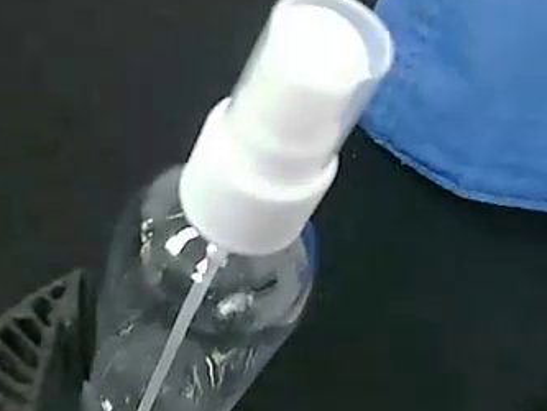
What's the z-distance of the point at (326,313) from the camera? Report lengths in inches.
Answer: About 8.9 in
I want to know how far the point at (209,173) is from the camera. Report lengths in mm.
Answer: About 122 mm
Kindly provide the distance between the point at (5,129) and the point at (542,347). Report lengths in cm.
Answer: About 17.8 cm
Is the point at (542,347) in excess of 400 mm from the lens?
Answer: No
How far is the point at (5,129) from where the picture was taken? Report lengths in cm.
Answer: About 22.9 cm
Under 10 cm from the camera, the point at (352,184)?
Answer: No
